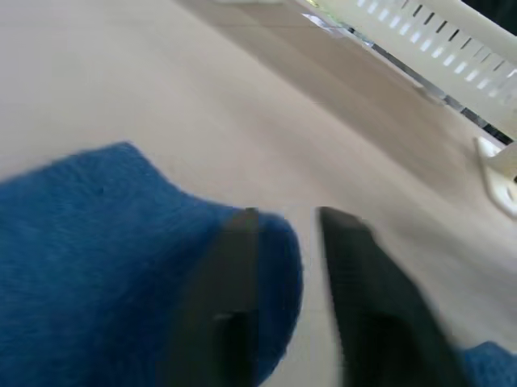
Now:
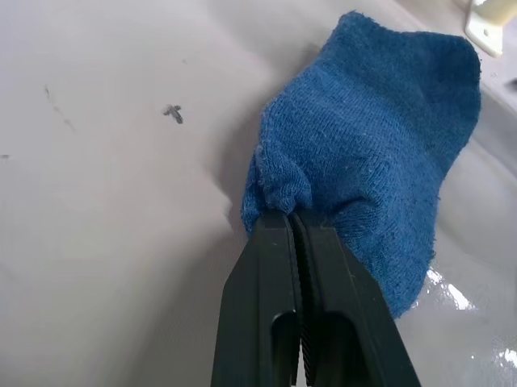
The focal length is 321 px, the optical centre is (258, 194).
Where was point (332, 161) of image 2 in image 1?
out of view
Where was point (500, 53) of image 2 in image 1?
out of view
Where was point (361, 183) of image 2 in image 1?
out of view
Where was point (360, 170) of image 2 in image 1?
out of view
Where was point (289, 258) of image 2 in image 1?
on the gripper
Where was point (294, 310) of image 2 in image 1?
on the gripper
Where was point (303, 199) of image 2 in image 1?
out of view
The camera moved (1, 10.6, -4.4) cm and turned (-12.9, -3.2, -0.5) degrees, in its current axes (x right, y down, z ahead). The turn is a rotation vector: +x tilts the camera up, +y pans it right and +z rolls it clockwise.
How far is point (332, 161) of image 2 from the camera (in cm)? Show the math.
Match in image 1: out of view, so can't triangulate
Depth ≈ 10.5 cm
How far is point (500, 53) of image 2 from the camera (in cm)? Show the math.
Match in image 1: out of view, so can't triangulate
Depth ≈ 31.0 cm
